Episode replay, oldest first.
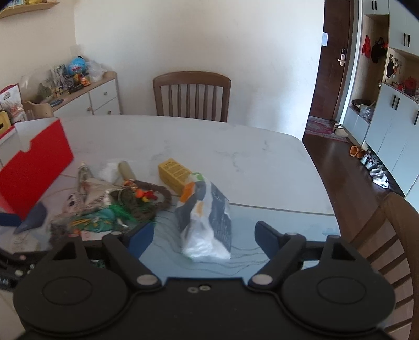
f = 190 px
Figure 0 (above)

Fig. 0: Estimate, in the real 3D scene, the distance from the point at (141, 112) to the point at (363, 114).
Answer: About 2529 millimeters
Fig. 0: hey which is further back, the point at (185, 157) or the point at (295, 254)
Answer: The point at (185, 157)
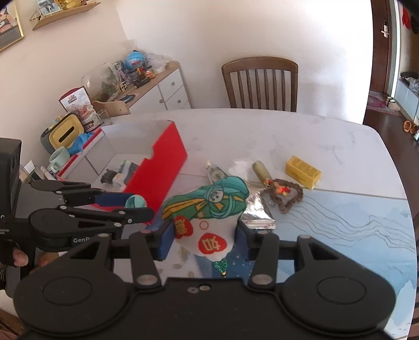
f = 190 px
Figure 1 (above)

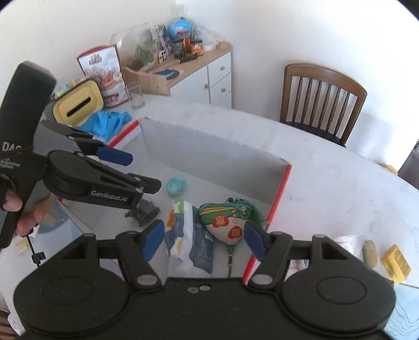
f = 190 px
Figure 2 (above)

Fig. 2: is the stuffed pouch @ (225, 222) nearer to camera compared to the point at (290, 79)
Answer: Yes
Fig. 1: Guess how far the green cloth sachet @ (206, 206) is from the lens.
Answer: About 132 millimeters
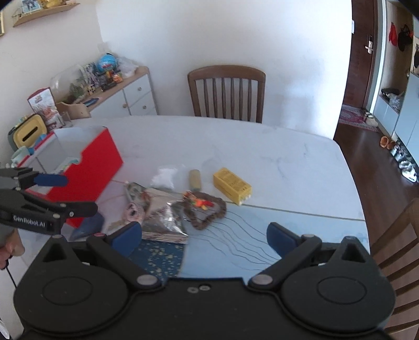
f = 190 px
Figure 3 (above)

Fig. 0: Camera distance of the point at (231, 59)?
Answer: About 969 millimeters
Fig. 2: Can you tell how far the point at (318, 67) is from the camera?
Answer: About 719 millimeters
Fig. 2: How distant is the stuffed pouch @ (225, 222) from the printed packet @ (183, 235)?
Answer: About 61 millimeters
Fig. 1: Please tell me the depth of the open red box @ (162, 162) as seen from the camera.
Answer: About 397 millimeters
